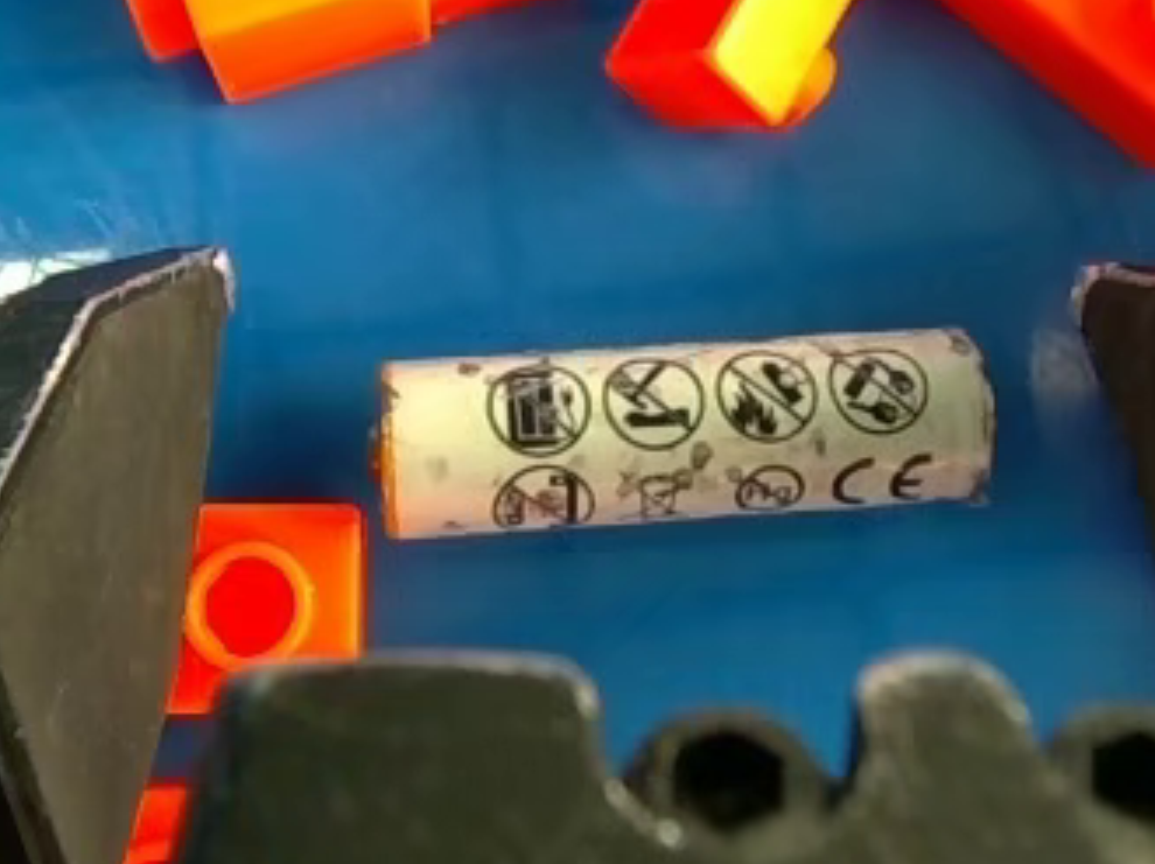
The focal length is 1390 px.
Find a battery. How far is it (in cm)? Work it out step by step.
Pixel: (845, 421)
Edges: (378, 452), (992, 411)
Size in pixels = sqrt((992 - 378)^2 + (452 - 411)^2) = 615 px
True size ≈ 4.9 cm
Depth = focal length * true size / size in pixels = 1390 * 4.9 / 615 = 11.1 cm
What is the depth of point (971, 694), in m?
0.056
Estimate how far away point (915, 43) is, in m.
0.129
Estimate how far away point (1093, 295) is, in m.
0.113
